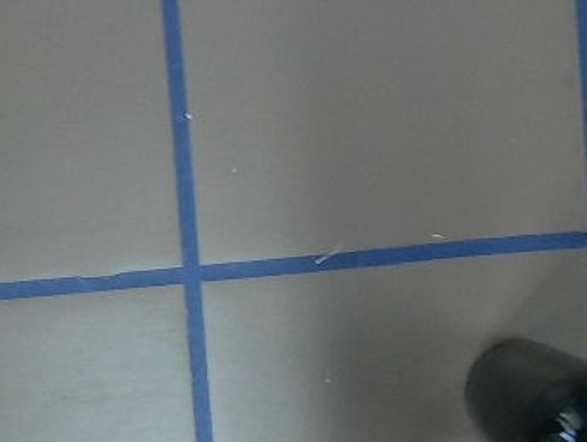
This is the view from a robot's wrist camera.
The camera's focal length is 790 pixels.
Is point x=365, y=324 less than 1.1m out from the lens? Answer yes or no.
Answer:
yes
Estimate the distance between the camera and point x=348, y=100. Measure in meters. Round it.
Answer:
about 0.47m
Depth reading at point x=84, y=252, in meters? Round it.
Answer:
about 0.47m
